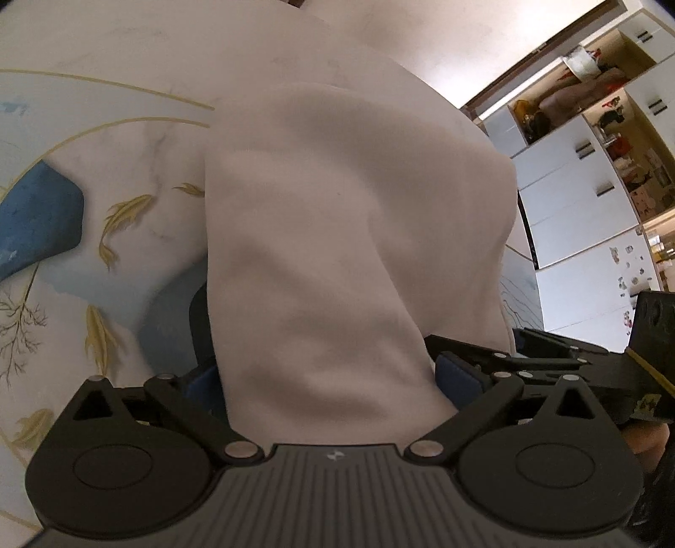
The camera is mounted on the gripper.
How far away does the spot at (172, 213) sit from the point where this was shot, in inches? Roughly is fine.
I'd estimate 5in.

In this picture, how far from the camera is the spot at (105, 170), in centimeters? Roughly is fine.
Roughly 12cm from the viewpoint.

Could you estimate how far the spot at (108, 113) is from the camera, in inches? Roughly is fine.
About 5in from the camera.

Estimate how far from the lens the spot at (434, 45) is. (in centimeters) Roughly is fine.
Close to 85cm.

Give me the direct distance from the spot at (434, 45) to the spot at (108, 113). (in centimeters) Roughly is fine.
Just about 113cm.

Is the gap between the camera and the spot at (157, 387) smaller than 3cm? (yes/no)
No.

